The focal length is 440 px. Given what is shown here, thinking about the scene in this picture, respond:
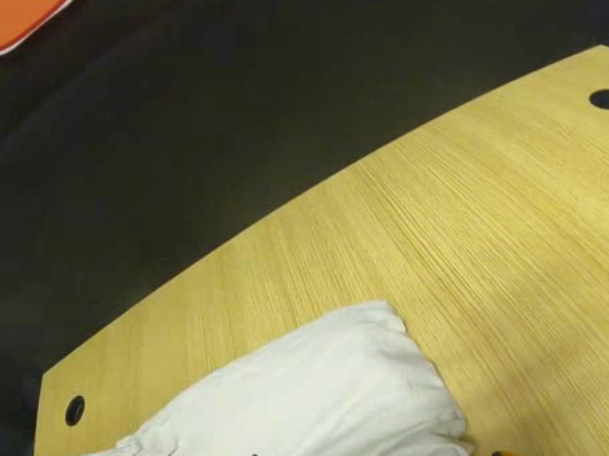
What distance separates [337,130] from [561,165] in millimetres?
270

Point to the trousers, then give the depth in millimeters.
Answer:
(324,432), 279 millimeters

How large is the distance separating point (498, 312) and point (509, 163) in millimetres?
207

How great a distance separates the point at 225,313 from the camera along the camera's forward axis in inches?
19.81

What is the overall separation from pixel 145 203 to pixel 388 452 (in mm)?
421

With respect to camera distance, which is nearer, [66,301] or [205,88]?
[205,88]

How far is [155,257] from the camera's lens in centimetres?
57.8

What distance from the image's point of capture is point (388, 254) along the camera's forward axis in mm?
426

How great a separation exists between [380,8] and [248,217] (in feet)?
1.132

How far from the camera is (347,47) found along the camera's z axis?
44.0 centimetres

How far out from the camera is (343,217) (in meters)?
0.512

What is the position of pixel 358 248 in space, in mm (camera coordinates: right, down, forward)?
(57, 24, 459)

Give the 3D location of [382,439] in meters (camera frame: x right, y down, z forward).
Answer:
(0.049, 0.161, 0.253)

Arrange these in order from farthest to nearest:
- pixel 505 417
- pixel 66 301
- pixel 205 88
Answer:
pixel 66 301
pixel 205 88
pixel 505 417

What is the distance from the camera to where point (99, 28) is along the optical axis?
1.112ft

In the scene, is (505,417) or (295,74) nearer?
(505,417)

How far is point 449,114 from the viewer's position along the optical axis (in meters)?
0.553

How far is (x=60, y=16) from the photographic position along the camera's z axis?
0.312 metres
